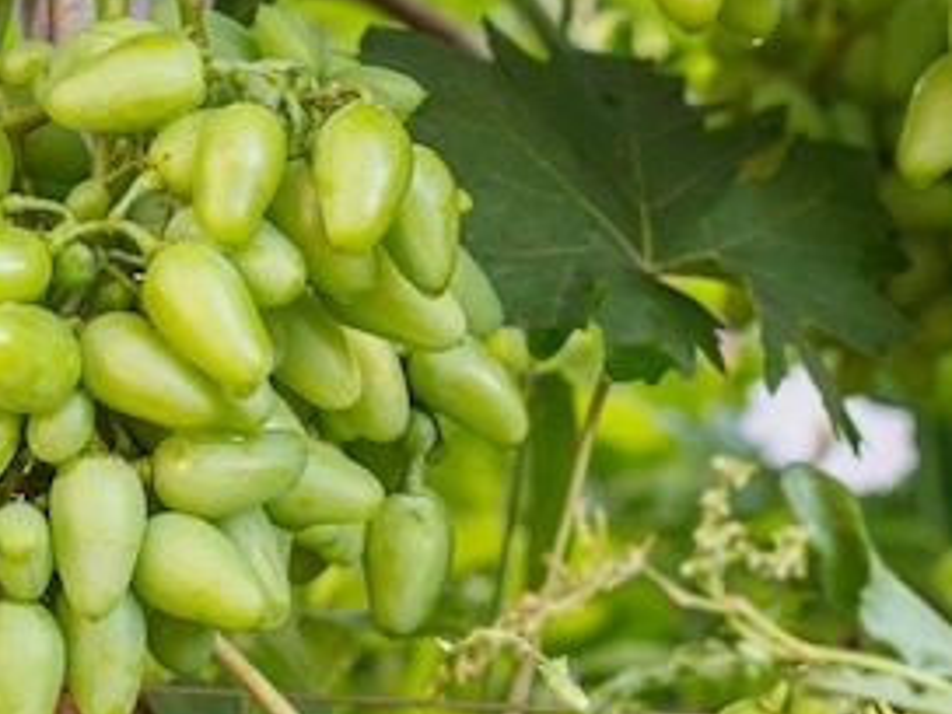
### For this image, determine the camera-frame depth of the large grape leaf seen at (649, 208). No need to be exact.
The camera sees the large grape leaf seen at (649, 208) at a depth of 94cm.

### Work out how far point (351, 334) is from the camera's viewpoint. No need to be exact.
The estimated depth of point (351, 334) from the camera is 68cm.

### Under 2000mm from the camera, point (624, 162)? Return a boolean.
true

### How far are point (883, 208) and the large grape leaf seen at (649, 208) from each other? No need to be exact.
The 3D distance between point (883, 208) and the large grape leaf seen at (649, 208) comes to 7cm.

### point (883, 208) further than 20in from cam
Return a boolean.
true

